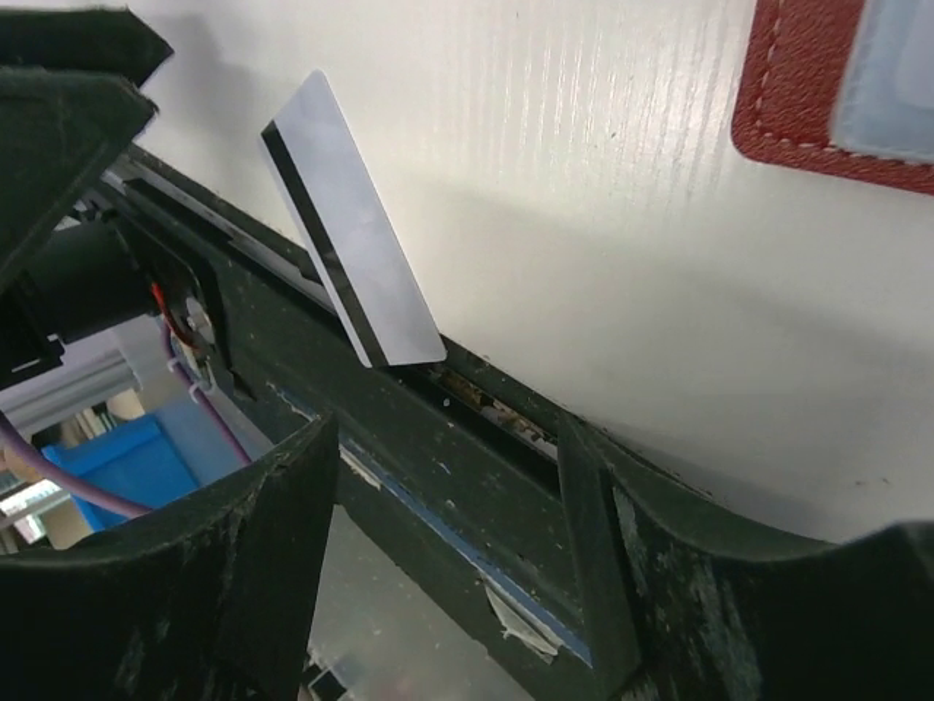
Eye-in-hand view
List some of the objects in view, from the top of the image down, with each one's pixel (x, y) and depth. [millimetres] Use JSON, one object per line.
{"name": "brown leather wallet", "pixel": [797, 54], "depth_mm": 71}
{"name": "blue plastic bin", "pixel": [136, 460], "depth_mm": 660}

